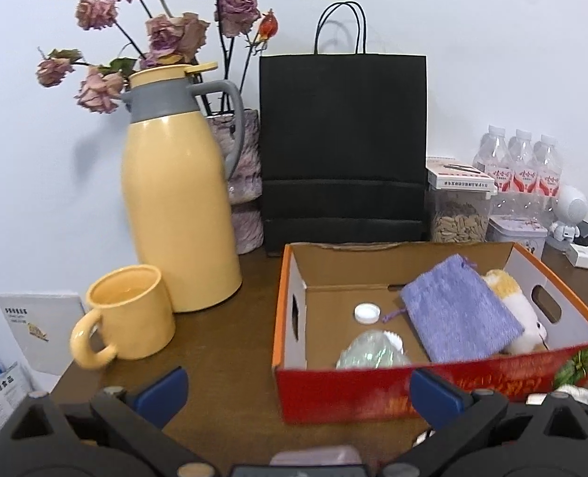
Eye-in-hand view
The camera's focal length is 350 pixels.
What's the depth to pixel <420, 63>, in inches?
18.1 in from the camera.
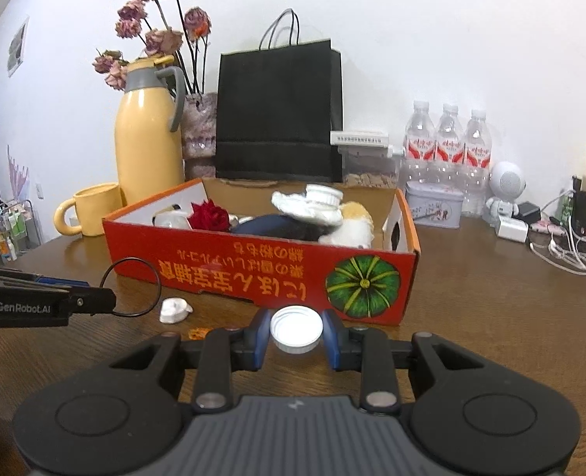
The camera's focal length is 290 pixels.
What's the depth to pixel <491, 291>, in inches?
10.8 in from the camera.
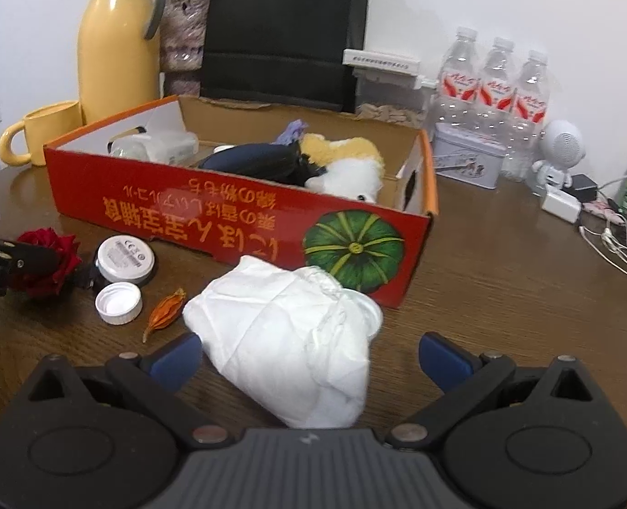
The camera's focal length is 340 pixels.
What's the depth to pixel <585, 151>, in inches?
17.1 in from the camera.
